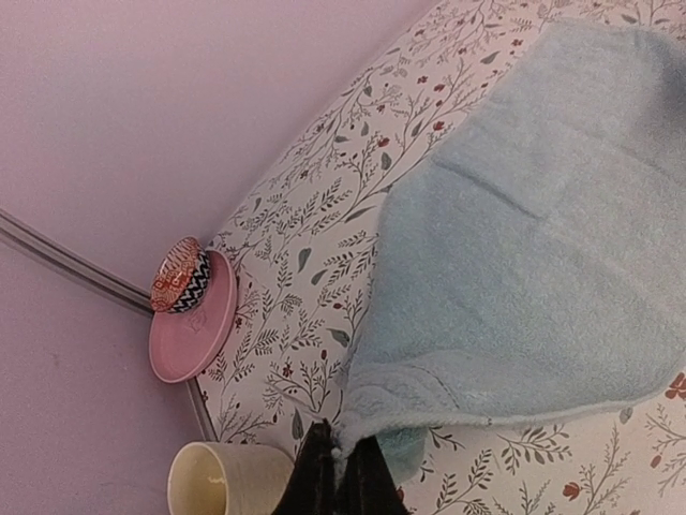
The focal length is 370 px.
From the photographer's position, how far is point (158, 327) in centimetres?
50.8

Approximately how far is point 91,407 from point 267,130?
1.545 feet

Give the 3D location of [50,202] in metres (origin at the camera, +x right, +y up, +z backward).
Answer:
(-0.434, 0.075, -0.428)

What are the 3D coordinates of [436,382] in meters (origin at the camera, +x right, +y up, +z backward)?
(0.070, -0.094, -0.246)

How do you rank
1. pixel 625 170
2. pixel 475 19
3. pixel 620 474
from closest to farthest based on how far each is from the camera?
1. pixel 620 474
2. pixel 625 170
3. pixel 475 19

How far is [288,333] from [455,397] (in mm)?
202

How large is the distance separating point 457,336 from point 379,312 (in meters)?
0.075

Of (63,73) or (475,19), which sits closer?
(63,73)

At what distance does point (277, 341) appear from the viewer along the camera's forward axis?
0.386 meters

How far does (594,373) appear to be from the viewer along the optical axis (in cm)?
19.4

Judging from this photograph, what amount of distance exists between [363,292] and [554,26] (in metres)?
0.421

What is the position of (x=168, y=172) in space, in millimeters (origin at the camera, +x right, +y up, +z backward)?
(-262, 123, -510)

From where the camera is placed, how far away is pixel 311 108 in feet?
1.880

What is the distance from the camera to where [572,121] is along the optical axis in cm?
28.7

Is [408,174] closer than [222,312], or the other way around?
[408,174]

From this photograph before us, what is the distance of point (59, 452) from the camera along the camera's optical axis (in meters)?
0.252

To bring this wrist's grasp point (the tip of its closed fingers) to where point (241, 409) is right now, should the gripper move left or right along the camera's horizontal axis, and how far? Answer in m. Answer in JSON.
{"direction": "left", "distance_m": 0.108}

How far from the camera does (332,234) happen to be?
414 mm

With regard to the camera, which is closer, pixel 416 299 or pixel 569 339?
pixel 569 339

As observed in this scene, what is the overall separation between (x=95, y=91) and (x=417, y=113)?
437 mm

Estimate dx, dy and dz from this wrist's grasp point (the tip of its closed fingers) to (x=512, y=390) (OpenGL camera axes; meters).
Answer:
(0.118, -0.042, -0.125)

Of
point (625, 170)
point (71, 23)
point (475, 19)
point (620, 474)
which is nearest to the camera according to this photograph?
point (620, 474)

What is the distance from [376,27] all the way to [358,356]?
0.534 metres

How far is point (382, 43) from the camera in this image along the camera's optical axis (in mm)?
565

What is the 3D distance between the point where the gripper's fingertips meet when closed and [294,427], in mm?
258

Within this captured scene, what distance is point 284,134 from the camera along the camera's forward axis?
0.576 m

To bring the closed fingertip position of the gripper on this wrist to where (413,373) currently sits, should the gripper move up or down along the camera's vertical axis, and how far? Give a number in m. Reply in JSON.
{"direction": "down", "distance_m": 0.039}
